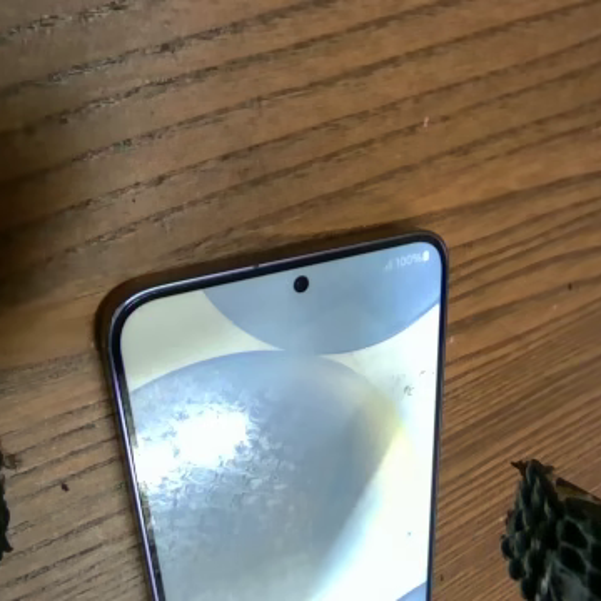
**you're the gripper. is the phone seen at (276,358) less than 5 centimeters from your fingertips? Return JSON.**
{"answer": true}

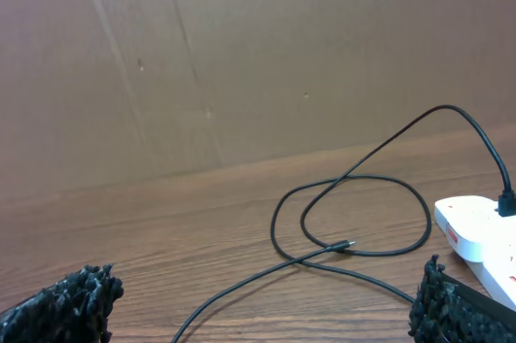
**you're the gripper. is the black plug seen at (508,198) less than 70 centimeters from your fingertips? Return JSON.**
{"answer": true}

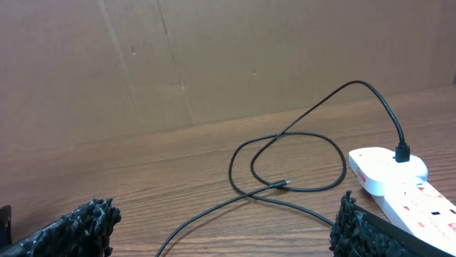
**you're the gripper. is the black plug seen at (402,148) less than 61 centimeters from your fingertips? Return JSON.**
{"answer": true}

